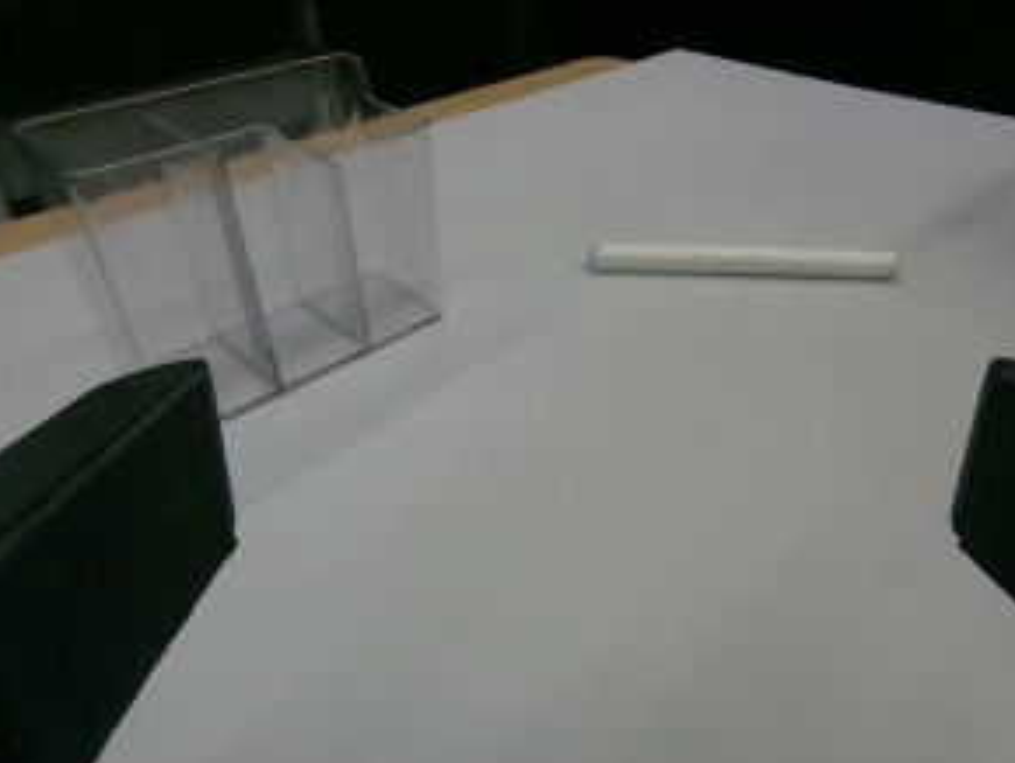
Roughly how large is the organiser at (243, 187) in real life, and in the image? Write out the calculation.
Physical size ≈ 13.4 cm
Edges: (84, 288), (429, 133)
Size in pixels = √((429 - 84)² + (288 - 133)²) = 378 px
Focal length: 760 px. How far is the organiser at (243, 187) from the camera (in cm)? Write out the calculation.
Distance from the camera = focal length · physical size / size in pixels = 760 · 13.4 / 378 = 26.9 cm
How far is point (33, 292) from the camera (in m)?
0.372
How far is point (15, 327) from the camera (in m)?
0.346
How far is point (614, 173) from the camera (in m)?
0.487
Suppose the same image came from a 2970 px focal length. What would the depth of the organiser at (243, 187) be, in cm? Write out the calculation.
Distance from the camera = focal length · physical size / size in pixels = 2970 · 13.4 / 378 = 105.3 cm
